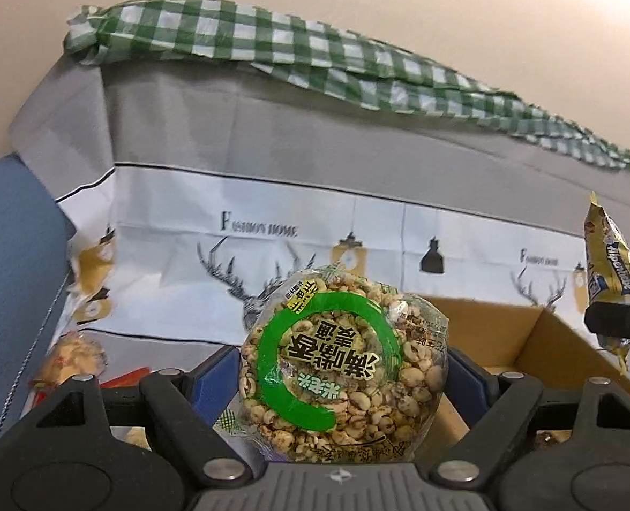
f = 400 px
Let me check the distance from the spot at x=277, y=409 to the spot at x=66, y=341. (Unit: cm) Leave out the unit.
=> 31
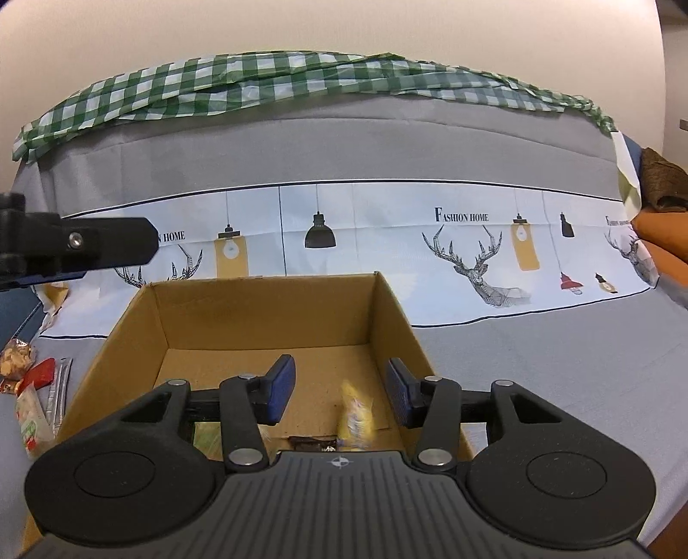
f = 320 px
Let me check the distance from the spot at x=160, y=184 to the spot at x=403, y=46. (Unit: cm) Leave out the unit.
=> 63
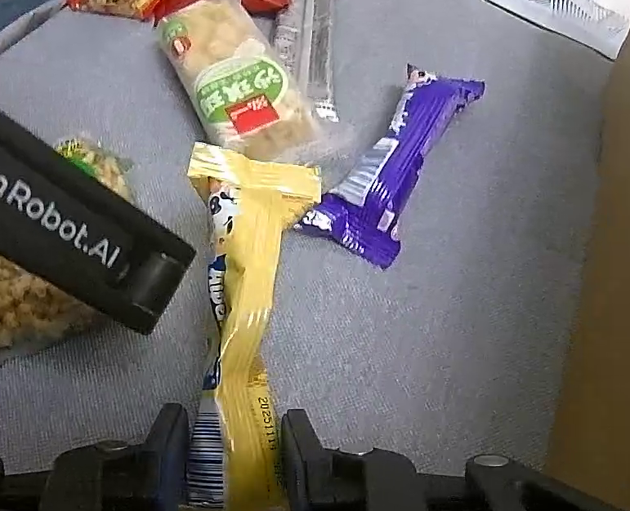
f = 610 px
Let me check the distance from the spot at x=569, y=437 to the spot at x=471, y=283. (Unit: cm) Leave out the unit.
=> 8
